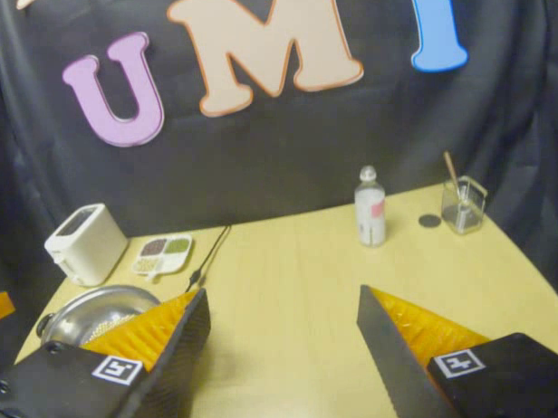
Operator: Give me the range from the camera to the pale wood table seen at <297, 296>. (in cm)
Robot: 50.7 centimetres
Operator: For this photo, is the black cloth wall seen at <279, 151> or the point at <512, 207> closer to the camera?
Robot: The black cloth wall seen at <279, 151>
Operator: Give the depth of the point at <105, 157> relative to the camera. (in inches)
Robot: 22.7 inches
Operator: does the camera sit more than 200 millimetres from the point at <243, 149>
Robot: Yes
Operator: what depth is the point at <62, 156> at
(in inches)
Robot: 22.6 inches
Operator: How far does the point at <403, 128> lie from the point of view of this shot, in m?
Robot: 0.597 metres
